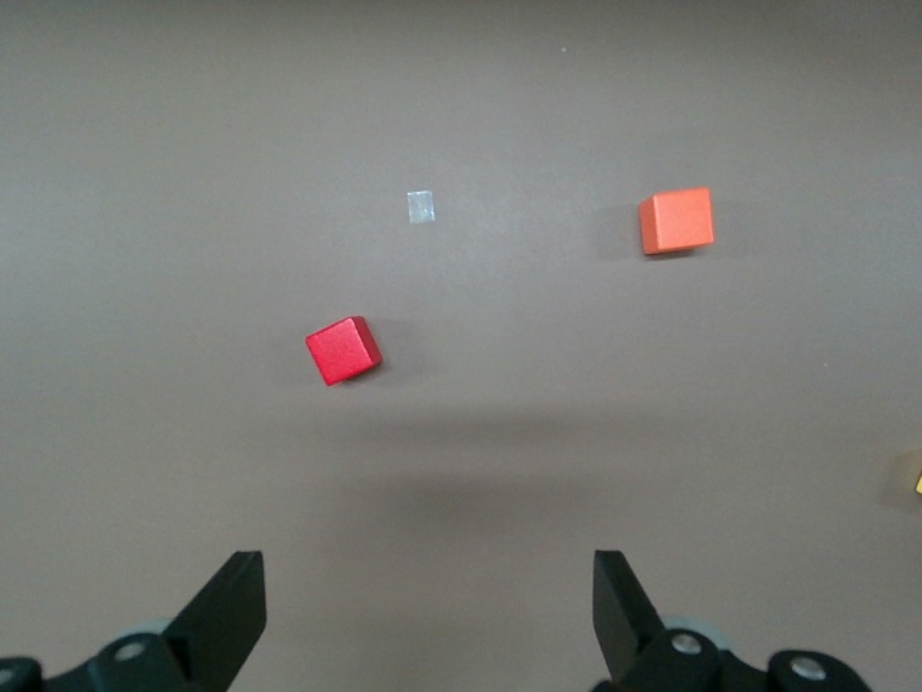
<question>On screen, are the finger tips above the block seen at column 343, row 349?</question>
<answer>No.</answer>
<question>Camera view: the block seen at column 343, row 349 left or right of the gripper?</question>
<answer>For the block seen at column 343, row 349, it's left.</answer>
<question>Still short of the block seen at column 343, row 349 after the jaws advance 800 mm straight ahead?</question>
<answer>no</answer>
